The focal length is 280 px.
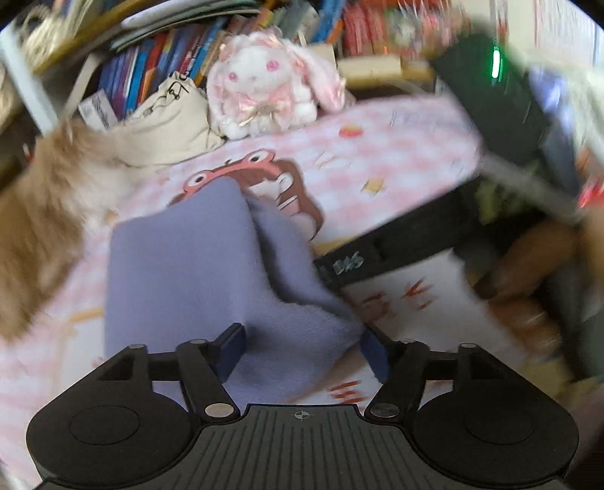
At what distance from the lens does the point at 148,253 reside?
0.747ft

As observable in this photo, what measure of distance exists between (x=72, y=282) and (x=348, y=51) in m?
0.63

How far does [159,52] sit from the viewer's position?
1.279ft

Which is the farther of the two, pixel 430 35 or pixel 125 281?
pixel 430 35

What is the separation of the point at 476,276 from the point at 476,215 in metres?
0.04

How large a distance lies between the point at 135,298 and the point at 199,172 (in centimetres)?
26.3

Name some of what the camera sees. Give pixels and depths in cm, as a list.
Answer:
- garment (181,271): 20.6 cm

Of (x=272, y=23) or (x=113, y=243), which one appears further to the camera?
(x=272, y=23)

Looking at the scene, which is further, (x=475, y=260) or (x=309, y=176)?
(x=309, y=176)

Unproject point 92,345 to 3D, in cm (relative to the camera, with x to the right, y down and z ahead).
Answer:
(-23.5, 9.5, 24.0)

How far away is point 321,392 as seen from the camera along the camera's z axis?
0.584 feet

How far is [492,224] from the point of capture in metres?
0.09

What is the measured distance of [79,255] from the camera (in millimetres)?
343

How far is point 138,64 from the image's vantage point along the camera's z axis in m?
0.39

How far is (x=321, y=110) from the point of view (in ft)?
1.45

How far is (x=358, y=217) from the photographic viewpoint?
10.84 inches

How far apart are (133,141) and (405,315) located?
531 millimetres

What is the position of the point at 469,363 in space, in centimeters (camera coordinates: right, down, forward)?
(5.6, 3.5, 7.9)
